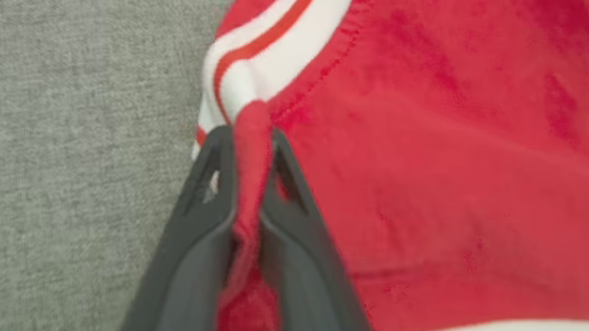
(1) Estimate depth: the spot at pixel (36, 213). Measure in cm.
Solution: 10.4 cm
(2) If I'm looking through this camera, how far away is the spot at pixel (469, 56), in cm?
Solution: 13.5 cm
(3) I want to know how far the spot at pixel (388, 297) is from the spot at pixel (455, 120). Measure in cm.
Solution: 4.8 cm
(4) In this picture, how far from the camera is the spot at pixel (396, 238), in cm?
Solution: 11.6 cm
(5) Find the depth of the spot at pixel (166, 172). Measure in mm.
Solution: 113 mm
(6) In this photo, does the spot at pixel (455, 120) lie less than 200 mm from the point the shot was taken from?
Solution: Yep
